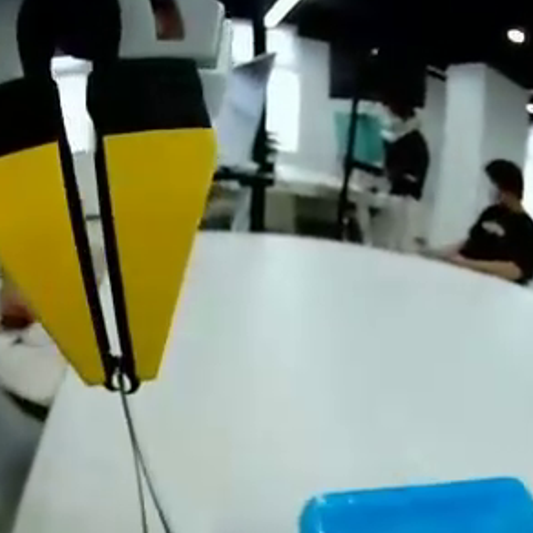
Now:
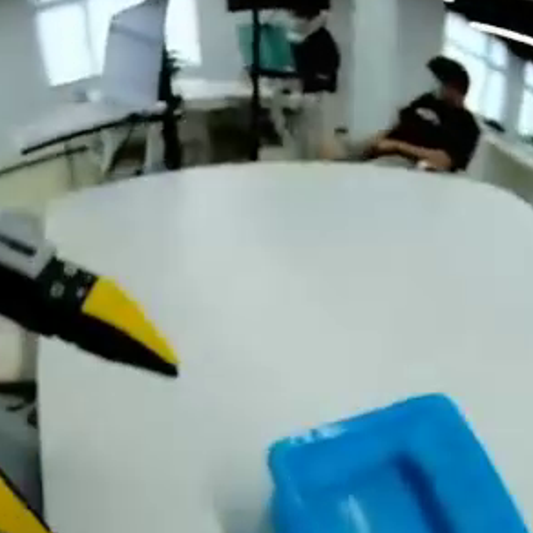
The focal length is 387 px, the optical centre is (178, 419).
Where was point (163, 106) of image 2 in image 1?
[255, 167]
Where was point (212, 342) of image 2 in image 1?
[259, 392]
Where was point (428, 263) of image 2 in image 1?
[496, 361]
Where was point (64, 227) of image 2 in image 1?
hidden
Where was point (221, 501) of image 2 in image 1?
out of view
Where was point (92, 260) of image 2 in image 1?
hidden
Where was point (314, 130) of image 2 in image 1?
[395, 235]
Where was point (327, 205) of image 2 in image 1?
[401, 291]
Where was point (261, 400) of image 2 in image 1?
[302, 463]
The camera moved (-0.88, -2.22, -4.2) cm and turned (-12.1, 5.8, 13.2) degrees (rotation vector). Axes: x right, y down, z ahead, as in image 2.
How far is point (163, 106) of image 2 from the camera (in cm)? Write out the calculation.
Match in image 1: (255, 167)
Lens distortion: too large to triangulate
Depth by eye ~ 51.5 cm
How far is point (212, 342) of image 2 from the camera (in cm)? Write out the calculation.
Match in image 1: (259, 392)
Lens distortion: small
With the camera's turn undone = (259, 392) rotated by (12.1, -5.8, -13.2) degrees = (204, 295)
Shift in y = 295 - 342 = -47 px
Pixels from centre = 295 - 419 = -124 px
Depth = (focal length * move down - pixels from centre * move ahead) / shift = (387 * (-2.22) - (-124) * (-4.2)) / (-47) = (-859.14 - 520.8) / (-47) = -1379.94 / (-47) = 29.4 cm
